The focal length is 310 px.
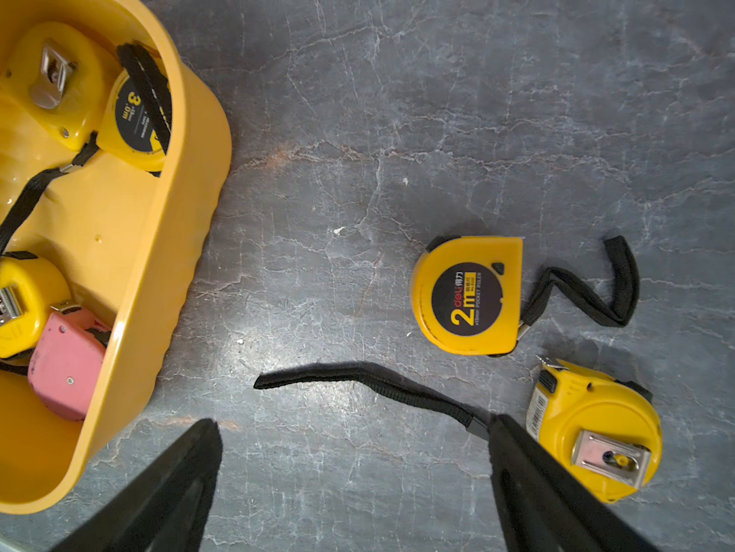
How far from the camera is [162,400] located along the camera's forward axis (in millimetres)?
211

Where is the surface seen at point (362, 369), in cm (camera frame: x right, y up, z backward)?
(-0.4, -5.5, -19.7)

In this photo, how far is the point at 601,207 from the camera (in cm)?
17.7

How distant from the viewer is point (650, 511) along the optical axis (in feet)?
0.646

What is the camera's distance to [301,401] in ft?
0.669

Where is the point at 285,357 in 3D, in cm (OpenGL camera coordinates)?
(-5.4, -4.9, -20.1)

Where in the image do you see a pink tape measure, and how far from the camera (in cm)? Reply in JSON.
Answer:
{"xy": [65, 362], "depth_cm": 18.5}

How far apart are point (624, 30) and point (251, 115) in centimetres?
20.7

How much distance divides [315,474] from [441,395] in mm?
100

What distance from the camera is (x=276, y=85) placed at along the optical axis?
0.588 feet

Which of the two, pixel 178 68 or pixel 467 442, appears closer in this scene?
pixel 178 68

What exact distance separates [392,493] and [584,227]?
192 millimetres

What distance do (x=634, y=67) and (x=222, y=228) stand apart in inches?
9.65

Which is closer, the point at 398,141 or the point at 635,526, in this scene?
the point at 398,141

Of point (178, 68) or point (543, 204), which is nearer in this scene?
point (178, 68)

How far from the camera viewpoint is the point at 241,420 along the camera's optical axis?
0.209 meters

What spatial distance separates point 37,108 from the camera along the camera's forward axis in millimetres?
170

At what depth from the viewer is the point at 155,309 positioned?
0.518 ft

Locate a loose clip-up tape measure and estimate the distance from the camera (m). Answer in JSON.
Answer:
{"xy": [599, 429], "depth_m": 0.164}

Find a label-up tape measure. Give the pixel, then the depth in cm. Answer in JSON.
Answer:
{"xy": [469, 297], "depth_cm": 16.1}
